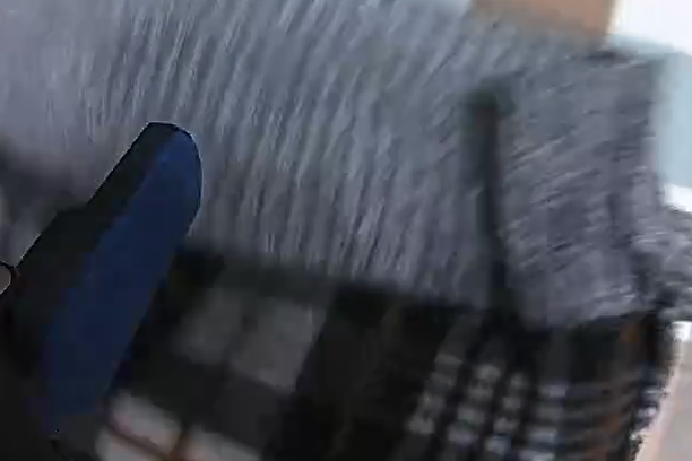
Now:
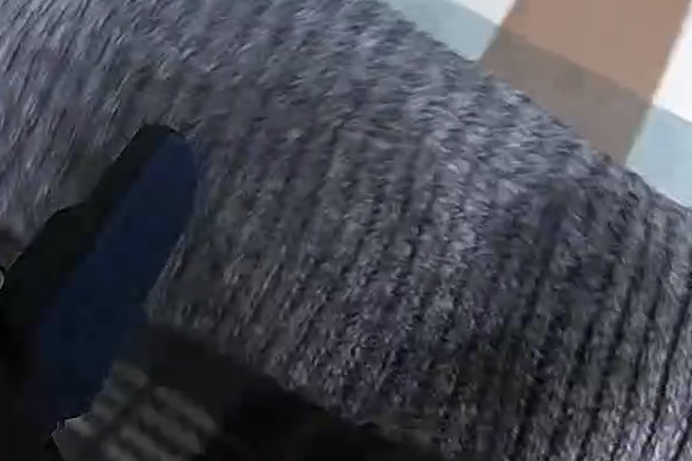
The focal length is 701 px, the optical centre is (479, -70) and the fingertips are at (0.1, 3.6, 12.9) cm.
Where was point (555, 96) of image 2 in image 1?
[530, 34]
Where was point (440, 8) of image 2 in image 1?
out of view
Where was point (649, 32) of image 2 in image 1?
out of view
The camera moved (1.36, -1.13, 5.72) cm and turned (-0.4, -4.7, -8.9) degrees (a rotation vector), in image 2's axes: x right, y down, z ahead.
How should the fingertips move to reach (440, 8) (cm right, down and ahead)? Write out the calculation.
In image 1: out of view, so can't triangulate
Estimated depth: about 26.2 cm
Right of the camera = (x - centre x) * depth / focal length = (440 - 479) * 26.2 / 701 = -1.5 cm
Down from the camera = (y - centre y) * depth / focal length = (8 - (-70)) * 26.2 / 701 = 2.9 cm
From the fingertips = (right, down, depth) - fingertips = (-1.5, 2.9, 26.2) - (0.1, 3.6, 12.9) = (-1.6, -0.7, 13.3) cm
Between the fingers? no
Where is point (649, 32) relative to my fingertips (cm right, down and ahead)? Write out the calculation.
In image 1: out of view, so can't triangulate
Estimated depth: about 26.2 cm
Right of the camera: about 6.5 cm
Down from the camera: about 3.9 cm
From the fingertips = (right, down, depth) - fingertips = (6.5, 3.9, 26.2) - (0.1, 3.6, 12.9) = (6.4, 0.3, 13.3) cm
Between the fingers? no
